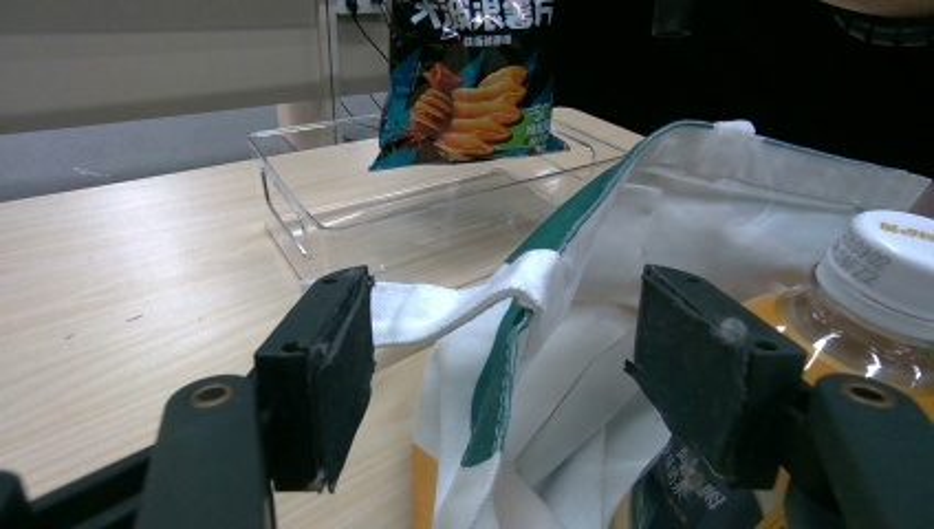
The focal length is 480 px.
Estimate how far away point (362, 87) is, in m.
1.670
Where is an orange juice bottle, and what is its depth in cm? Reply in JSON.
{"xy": [880, 274], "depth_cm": 10.5}
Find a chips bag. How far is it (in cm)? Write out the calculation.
Location: (468, 84)
Opposite edges: (391, 84), (551, 72)
Size in the image = sqrt((551 - 391)^2 + (84 - 72)^2) = 160 px
Real size: about 12.7 cm
Distance from the camera = focal length * real size / size in the image = 480 * 12.7 / 160 = 38.1 cm
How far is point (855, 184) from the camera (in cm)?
26.8
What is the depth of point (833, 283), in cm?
11.4
